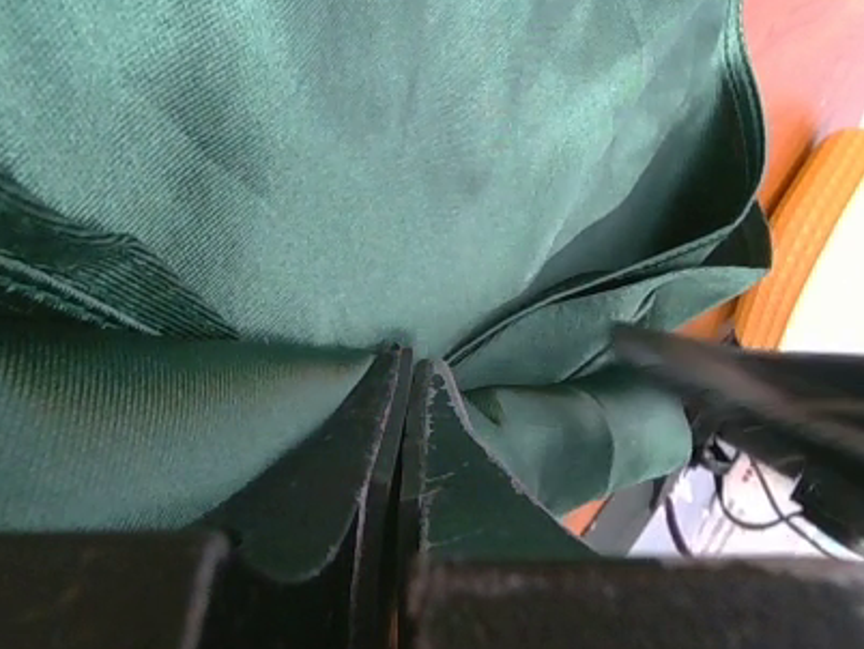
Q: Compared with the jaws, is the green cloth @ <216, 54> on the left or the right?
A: Left
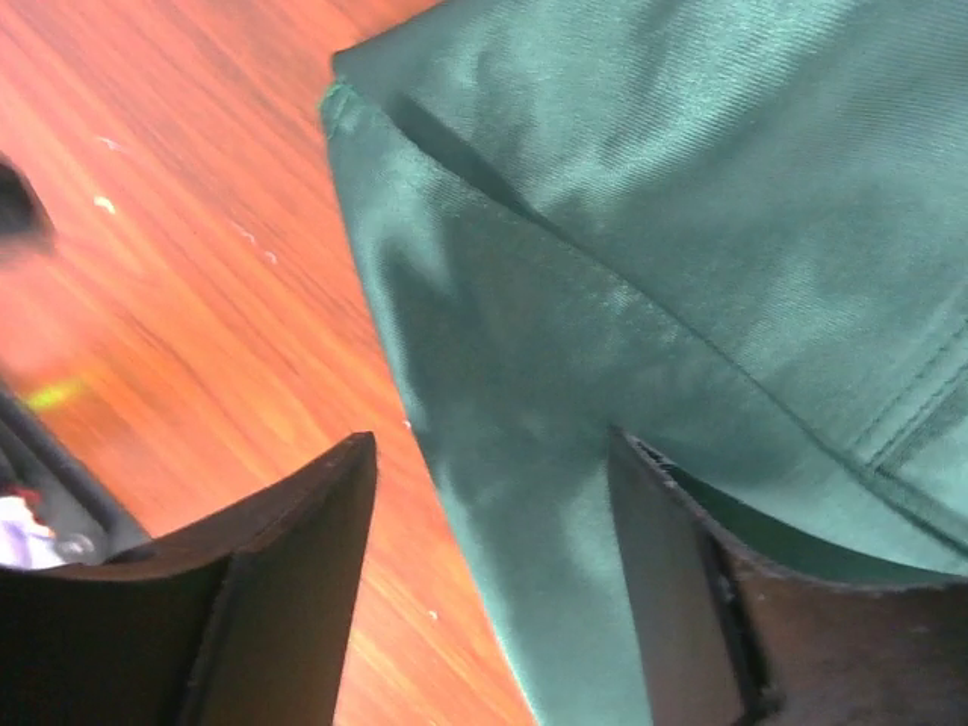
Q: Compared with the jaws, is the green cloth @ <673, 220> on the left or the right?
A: Right
